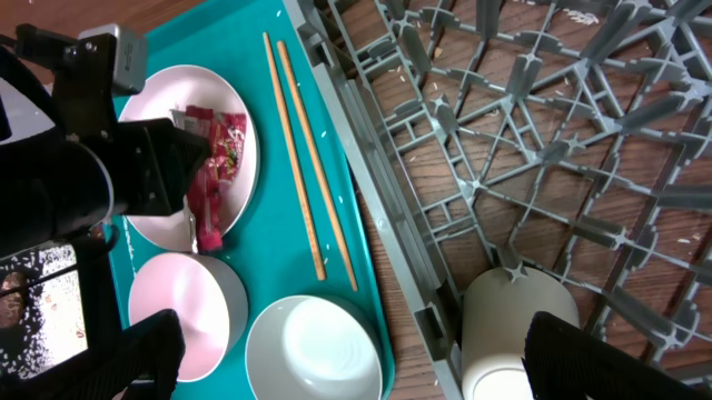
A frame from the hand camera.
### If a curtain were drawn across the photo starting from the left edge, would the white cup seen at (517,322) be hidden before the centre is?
no

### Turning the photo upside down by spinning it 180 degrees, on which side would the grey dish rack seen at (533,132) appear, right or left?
left

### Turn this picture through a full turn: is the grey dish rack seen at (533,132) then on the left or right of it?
right

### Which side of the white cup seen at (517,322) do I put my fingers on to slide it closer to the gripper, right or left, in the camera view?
right

